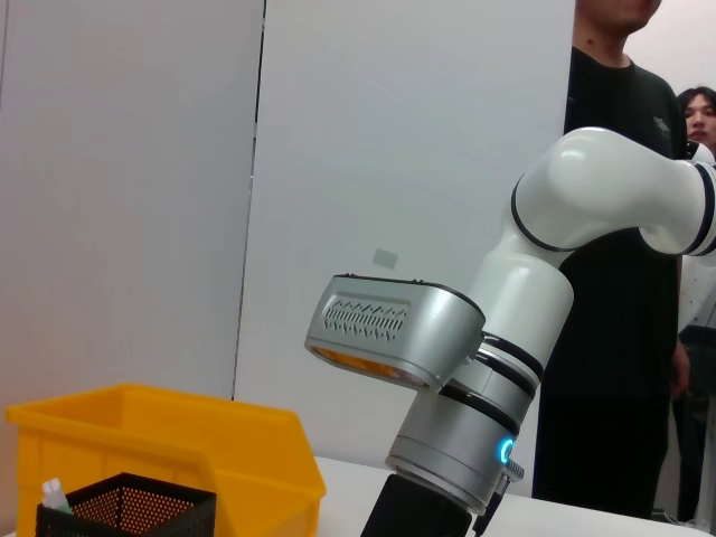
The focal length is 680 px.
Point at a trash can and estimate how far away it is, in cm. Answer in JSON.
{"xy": [157, 446], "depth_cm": 47.5}
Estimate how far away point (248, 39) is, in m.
0.892
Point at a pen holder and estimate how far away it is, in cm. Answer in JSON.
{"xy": [124, 509], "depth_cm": 43.3}
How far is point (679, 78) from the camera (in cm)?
215.9
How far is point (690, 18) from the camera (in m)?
2.149
